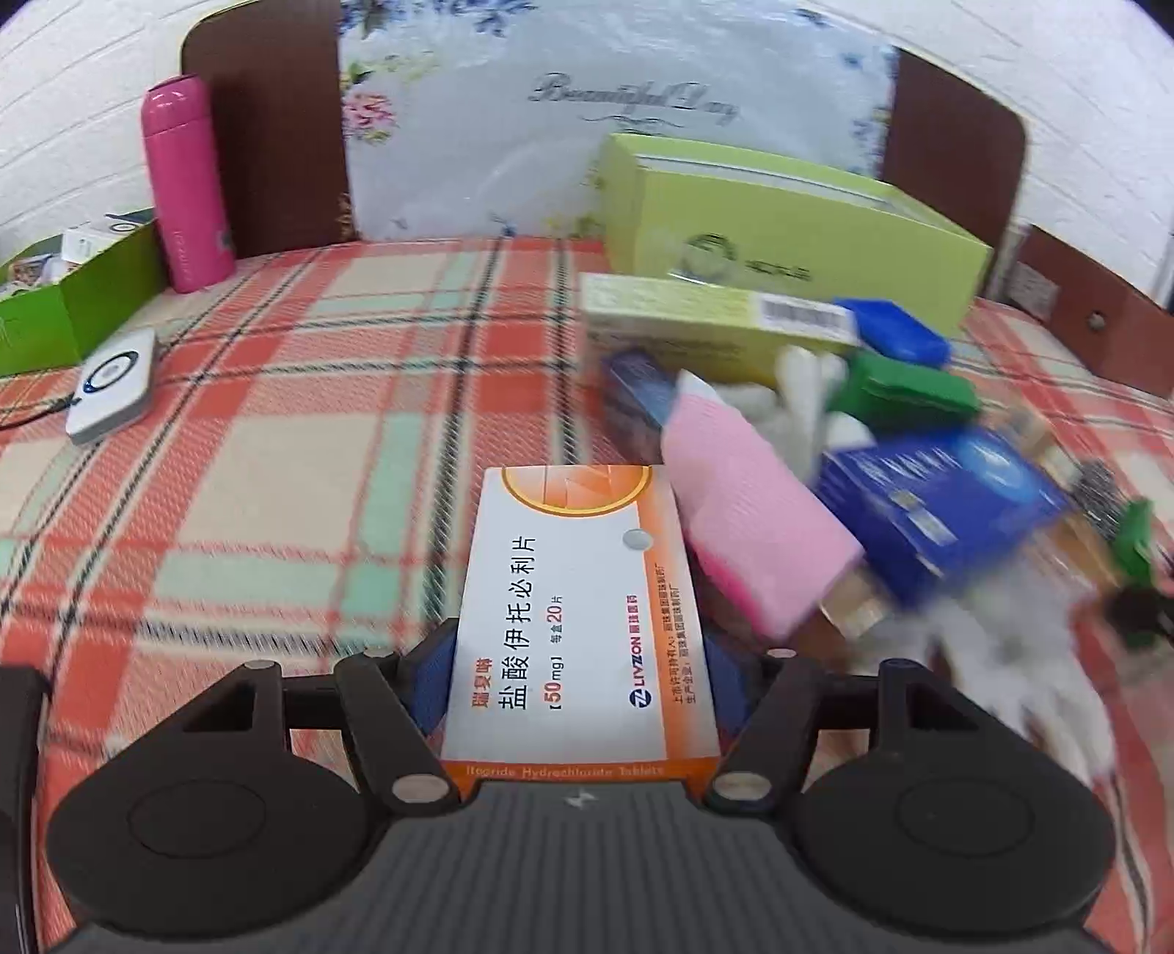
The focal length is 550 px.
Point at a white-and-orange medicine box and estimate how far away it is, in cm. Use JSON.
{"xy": [580, 624], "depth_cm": 13.2}
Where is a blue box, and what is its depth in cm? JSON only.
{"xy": [947, 507], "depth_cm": 14.3}
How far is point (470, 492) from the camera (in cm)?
20.6
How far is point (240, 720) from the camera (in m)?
0.076
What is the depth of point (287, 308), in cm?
30.7
